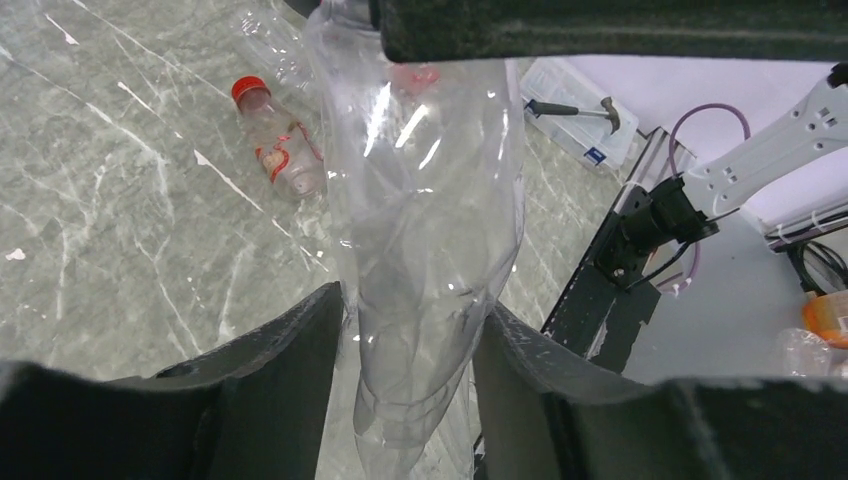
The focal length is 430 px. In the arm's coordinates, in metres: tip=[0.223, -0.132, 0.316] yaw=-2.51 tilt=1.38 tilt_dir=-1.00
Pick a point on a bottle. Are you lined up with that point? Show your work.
Bottle: at (290, 159)
Where the gripper would land if lowered vertically: (405, 293)
Offset right in the picture ≈ -0.055 m
Offset up in the picture ≈ 0.226 m
Picture right, in the arm's axes = (cos(yaw), sin(yaw)) = (cos(-2.51), sin(-2.51)) = (-0.807, -0.590)
Picture up, in the arm's axes = (-sin(yaw), cos(yaw)) = (0.590, -0.807)
Move = offset right · picture right + offset up · picture up = -0.055 · (-0.807, -0.590) + 0.226 · (0.590, -0.807) = (0.178, -0.150) m
New position = tip + move = (0.223, -0.132) + (0.178, -0.150) = (0.401, -0.282) m
Distance to move = √(0.178² + (-0.150)²) = 0.233 m
Lined up (within 0.02 m)? 0.233 ≥ 0.02, so no
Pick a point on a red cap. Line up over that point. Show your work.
Red cap: at (245, 84)
Where the gripper would land if lowered vertically: (405, 293)
Offset right in the picture ≈ -0.119 m
Offset up in the picture ≈ 0.324 m
Picture right, in the arm's axes = (cos(yaw), sin(yaw)) = (cos(-2.51), sin(-2.51)) = (-0.807, -0.590)
Picture up, in the arm's axes = (-sin(yaw), cos(yaw)) = (0.590, -0.807)
Move = offset right · picture right + offset up · picture up = -0.119 · (-0.807, -0.590) + 0.324 · (0.590, -0.807) = (0.287, -0.191) m
New position = tip + move = (0.223, -0.132) + (0.287, -0.191) = (0.510, -0.323) m
Distance to move = √(0.287² + (-0.191)²) = 0.345 m
Lined up already (within 0.02 m)? 0.345 ≥ 0.02, so no
